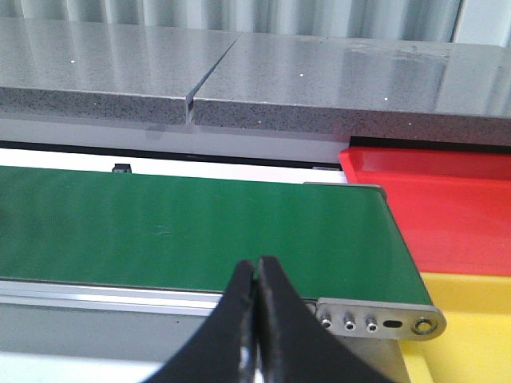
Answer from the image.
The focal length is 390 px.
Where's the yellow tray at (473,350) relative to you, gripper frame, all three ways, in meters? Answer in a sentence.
I'd say 0.164 metres right, 0.156 metres down and 0.142 metres forward.
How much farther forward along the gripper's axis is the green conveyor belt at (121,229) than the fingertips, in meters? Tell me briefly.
0.175 metres ahead.
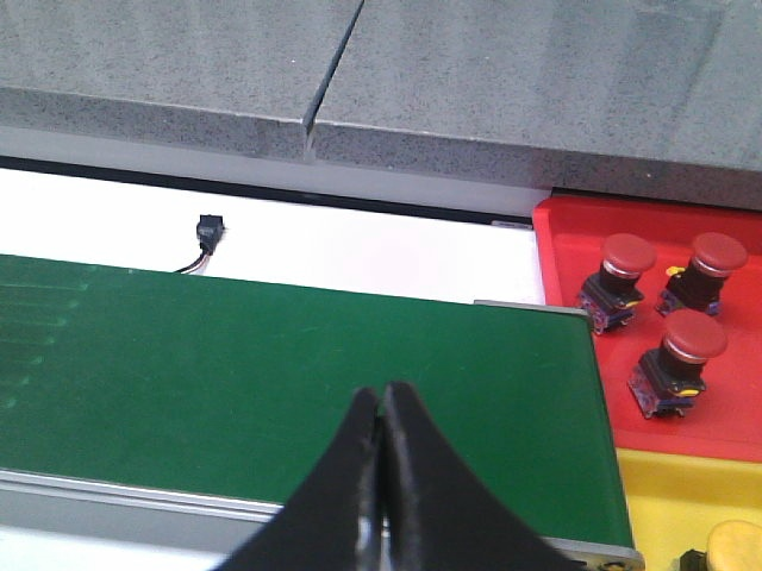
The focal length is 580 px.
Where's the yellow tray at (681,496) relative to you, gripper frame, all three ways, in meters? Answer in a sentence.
I'd say 0.185 metres right, 0.189 metres down and 0.199 metres forward.
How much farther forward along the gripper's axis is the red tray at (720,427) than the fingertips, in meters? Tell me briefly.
0.249 metres ahead.
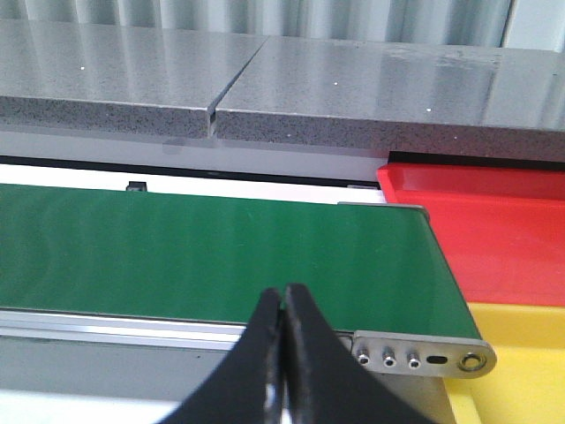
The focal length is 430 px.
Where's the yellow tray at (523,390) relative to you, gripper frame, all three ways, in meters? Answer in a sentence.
I'd say 0.163 metres right, 0.157 metres down and 0.140 metres forward.
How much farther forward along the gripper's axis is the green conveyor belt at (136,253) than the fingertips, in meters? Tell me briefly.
0.175 metres ahead.
